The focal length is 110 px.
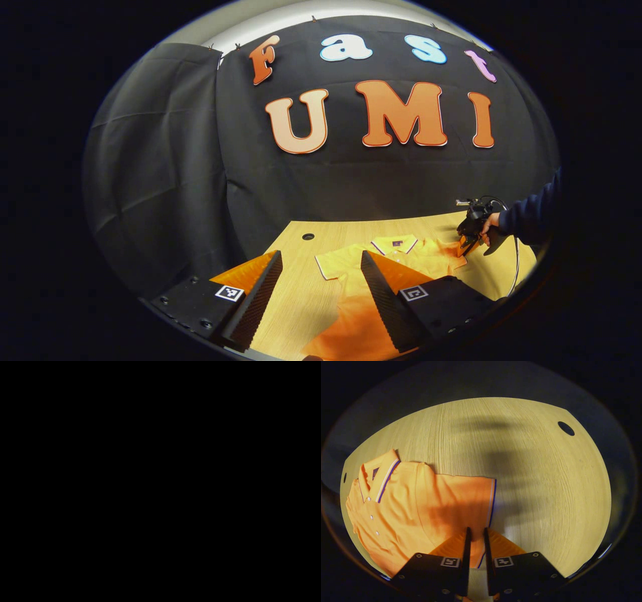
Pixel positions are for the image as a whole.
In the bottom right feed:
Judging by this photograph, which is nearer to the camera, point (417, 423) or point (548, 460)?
point (548, 460)

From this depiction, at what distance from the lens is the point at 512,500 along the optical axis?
5.65 inches

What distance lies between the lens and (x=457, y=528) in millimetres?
132

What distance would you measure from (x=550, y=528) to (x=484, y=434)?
0.682 feet

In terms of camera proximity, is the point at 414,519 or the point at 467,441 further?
the point at 467,441

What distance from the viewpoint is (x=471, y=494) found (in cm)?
14.7

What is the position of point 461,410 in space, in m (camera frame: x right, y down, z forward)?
(-0.040, -0.180, 0.189)

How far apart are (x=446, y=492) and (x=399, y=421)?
290mm

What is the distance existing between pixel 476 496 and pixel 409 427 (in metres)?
0.239

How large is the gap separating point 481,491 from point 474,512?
3.4cm

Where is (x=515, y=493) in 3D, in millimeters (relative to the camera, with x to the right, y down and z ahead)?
(48, 18, 146)

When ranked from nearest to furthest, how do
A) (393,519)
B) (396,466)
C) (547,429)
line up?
(393,519), (396,466), (547,429)

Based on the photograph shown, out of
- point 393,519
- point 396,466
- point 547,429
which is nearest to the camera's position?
point 393,519

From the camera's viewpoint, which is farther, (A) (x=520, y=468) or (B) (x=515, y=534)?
(A) (x=520, y=468)

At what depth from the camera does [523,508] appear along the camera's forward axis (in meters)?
0.140

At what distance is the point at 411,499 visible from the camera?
0.137 meters

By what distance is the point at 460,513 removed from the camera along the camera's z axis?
139mm

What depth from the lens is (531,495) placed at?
0.471 ft

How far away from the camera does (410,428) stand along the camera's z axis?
0.182 meters

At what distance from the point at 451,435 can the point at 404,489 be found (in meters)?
0.134

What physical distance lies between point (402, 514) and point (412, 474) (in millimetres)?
78

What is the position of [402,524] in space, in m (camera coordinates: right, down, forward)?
(-0.126, 0.078, 0.126)

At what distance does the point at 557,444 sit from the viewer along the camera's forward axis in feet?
0.545
